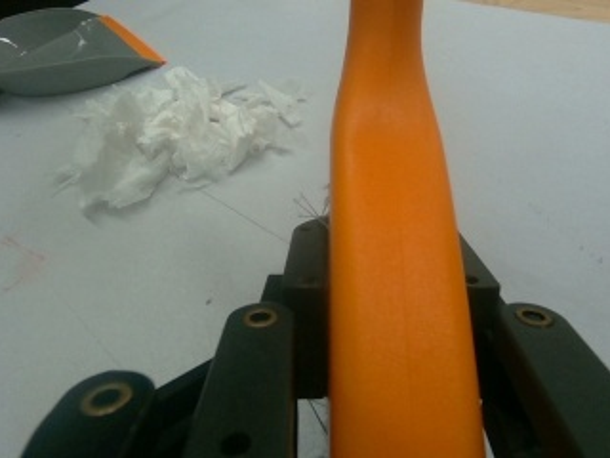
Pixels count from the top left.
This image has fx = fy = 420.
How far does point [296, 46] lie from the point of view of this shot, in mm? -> 363
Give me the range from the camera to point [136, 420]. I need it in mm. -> 55
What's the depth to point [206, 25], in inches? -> 16.8
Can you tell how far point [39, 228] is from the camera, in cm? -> 25.8
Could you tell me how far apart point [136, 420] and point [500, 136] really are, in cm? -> 24.7
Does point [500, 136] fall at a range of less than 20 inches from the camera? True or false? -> True
